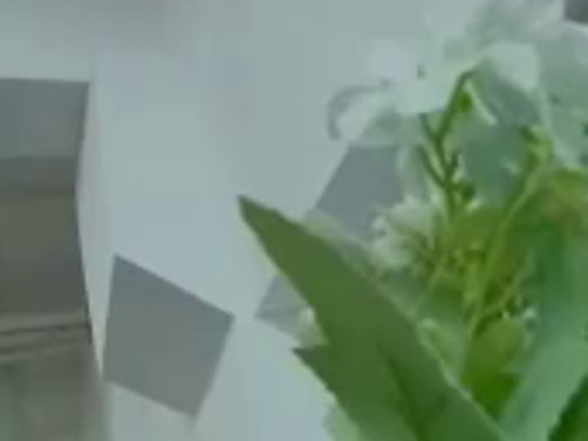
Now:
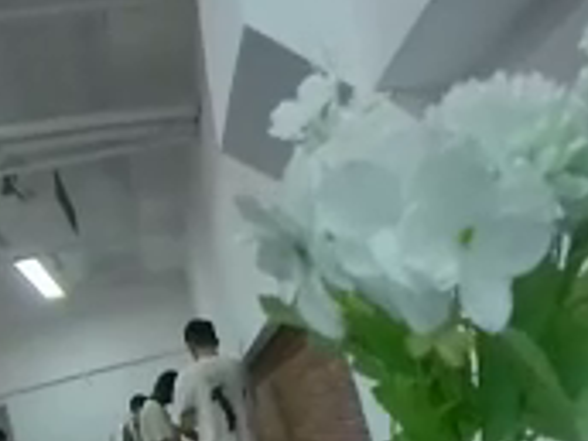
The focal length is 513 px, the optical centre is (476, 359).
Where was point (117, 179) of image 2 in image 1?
[10, 383]
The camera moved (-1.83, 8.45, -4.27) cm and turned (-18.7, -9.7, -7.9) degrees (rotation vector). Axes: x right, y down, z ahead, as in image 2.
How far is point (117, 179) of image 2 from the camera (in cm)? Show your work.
Same point in image 1: (10, 383)
Lens distortion: too large to triangulate
Depth ≈ 334.4 cm
